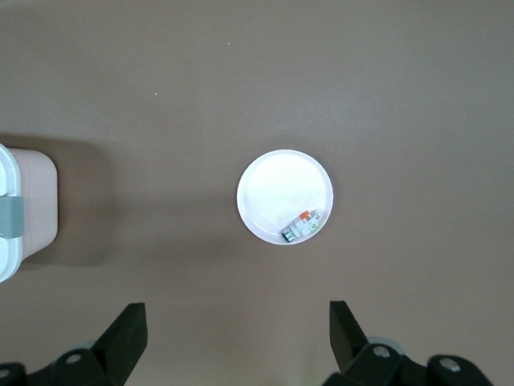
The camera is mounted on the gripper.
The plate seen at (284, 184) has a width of 7 inches.
